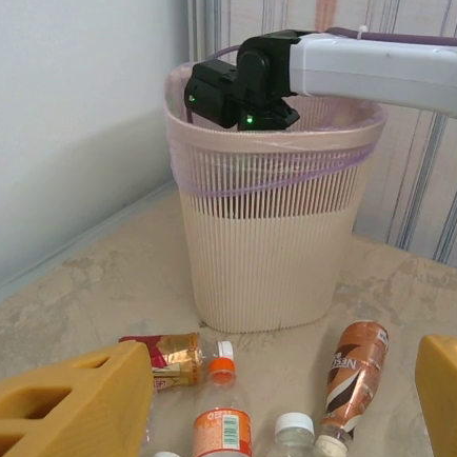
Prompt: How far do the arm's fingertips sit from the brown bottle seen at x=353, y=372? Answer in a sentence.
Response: The distance separating the brown bottle seen at x=353, y=372 from the fingertips is 40.1 cm.

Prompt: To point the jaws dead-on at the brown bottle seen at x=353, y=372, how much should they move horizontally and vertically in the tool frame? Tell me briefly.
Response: Move the gripper 8.2 cm right and 29.5 cm down.

